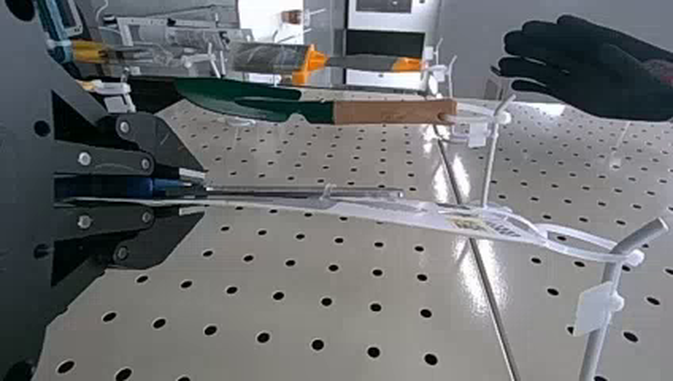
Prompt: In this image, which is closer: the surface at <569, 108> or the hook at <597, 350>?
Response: Should be the hook at <597, 350>.

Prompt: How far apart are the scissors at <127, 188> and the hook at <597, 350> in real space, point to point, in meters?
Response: Around 0.18 meters.

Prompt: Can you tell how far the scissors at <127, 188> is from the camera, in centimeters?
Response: I'd say 12 centimeters.

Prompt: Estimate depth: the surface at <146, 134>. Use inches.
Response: It's about 5 inches away.

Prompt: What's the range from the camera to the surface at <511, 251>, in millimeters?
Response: The camera is 245 millimeters from the surface at <511, 251>.

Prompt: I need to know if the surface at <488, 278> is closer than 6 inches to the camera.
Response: no

